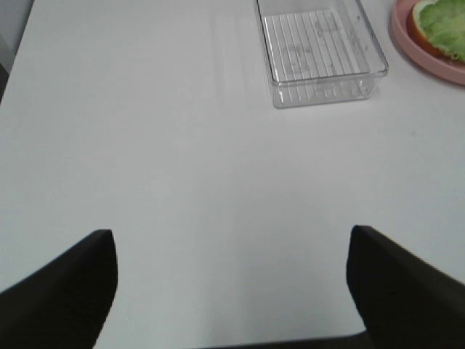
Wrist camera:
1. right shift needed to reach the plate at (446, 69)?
yes
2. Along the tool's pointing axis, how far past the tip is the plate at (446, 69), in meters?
0.346
